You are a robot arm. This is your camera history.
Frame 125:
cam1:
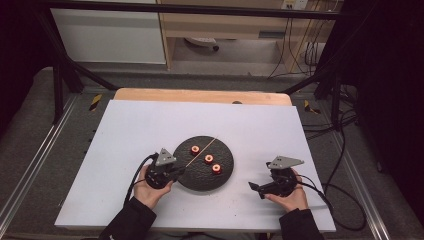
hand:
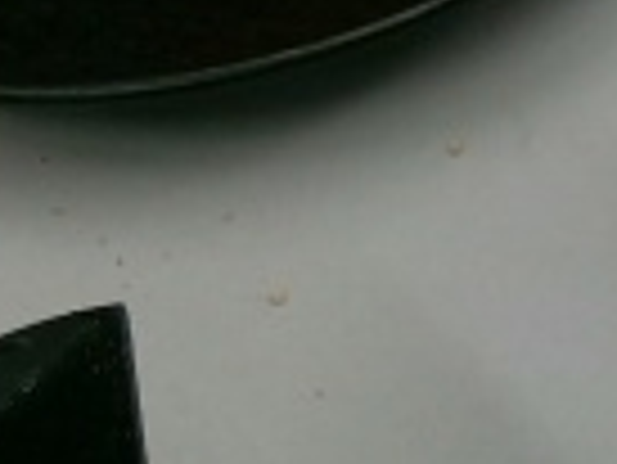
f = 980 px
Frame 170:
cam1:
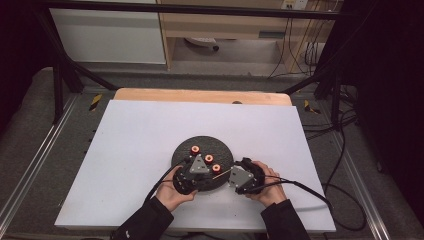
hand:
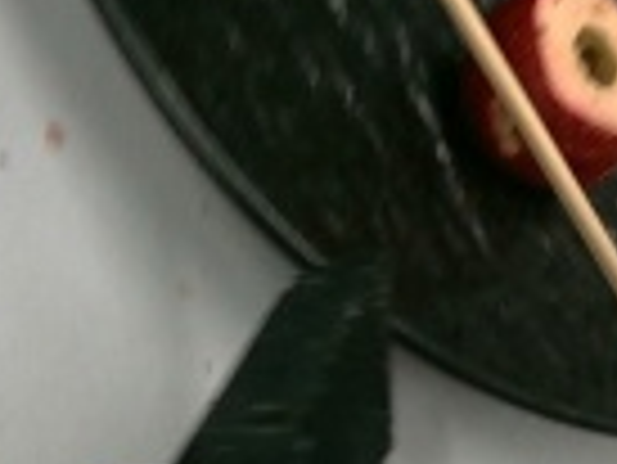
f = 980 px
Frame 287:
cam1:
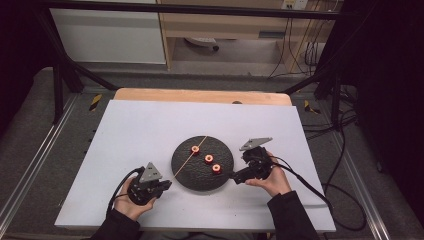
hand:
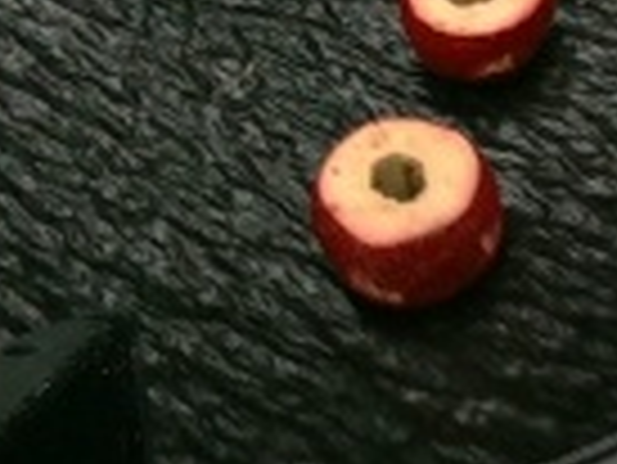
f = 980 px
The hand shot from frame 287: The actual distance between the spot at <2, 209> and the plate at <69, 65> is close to 3 centimeters.
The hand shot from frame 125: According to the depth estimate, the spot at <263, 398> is 15 centimeters from the camera.
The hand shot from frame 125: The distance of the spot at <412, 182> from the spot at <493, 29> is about 4 centimeters.
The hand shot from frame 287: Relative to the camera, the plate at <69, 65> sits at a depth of 21 centimeters.
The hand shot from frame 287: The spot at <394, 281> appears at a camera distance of 16 centimeters.
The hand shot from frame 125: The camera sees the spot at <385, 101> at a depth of 18 centimeters.
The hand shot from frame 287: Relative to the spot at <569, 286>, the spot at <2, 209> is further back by 4 centimeters.
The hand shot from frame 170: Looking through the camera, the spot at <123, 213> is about 14 centimeters away.
